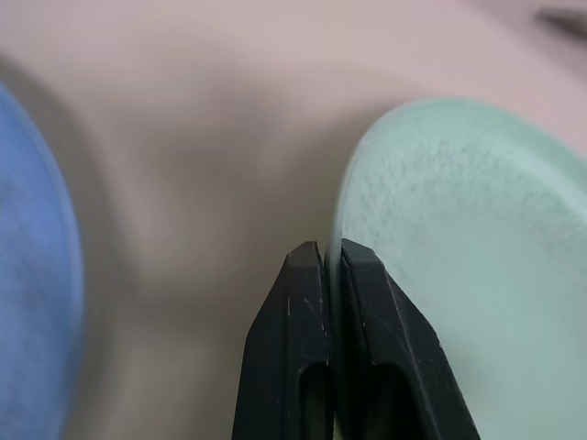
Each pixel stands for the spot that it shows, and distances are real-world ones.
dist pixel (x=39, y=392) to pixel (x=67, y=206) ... 2.0 in
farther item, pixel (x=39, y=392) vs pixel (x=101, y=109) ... Pixel (x=101, y=109)
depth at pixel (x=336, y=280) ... 3.3 in
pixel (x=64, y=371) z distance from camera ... 3.5 in
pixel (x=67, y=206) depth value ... 4.2 in
